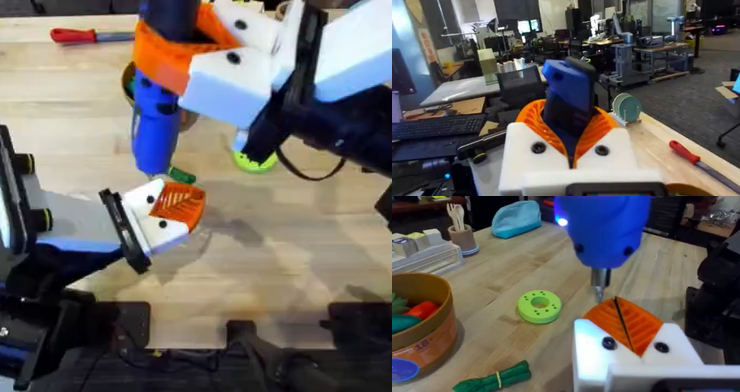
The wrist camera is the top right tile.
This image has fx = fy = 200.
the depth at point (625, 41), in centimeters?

roughly 457 cm

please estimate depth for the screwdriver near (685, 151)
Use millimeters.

roughly 639 mm

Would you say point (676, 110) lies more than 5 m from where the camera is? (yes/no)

no

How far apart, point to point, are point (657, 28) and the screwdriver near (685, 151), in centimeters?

roughly 571 cm

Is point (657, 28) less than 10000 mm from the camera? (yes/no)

yes

